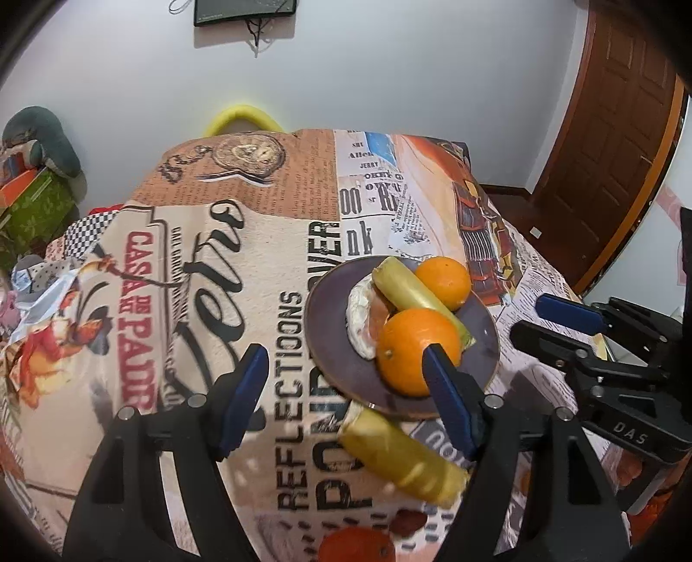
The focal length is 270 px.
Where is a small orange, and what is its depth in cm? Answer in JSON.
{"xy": [409, 330], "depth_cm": 17.5}
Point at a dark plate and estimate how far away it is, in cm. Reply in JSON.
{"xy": [344, 369], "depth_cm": 20.0}
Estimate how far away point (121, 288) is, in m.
0.21
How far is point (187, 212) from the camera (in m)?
0.30
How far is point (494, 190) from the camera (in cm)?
170.6
